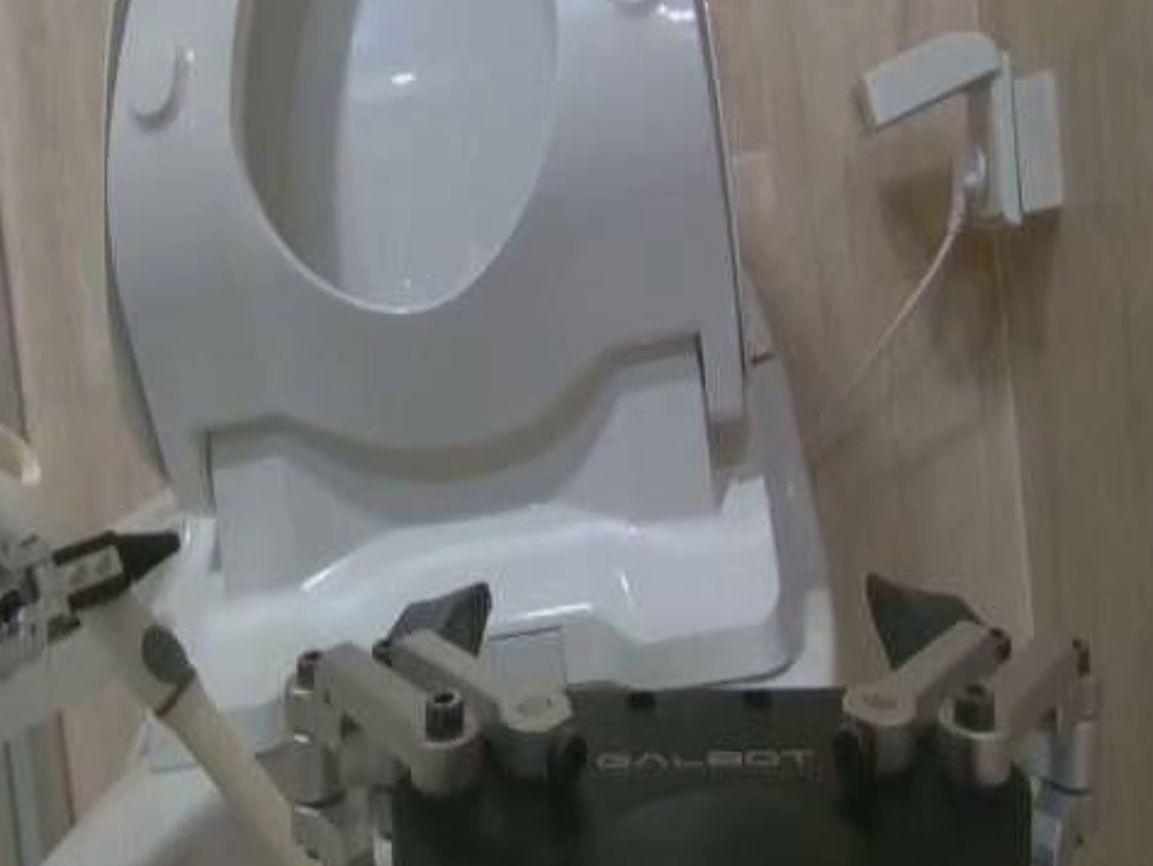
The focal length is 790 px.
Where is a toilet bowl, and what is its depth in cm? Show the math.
Position in the image: (441, 339)
Opposite edges: (114, 277), (729, 200)
Size in the image = √((729 - 114)² + (277 - 200)²) = 620 px
Actual size ≈ 37.0 cm
Distance from the camera = focal length × actual size / size in the image = 790 × 37.0 / 620 = 47.1 cm
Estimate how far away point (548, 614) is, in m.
0.417
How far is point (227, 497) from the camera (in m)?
0.505
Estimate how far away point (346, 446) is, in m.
0.507
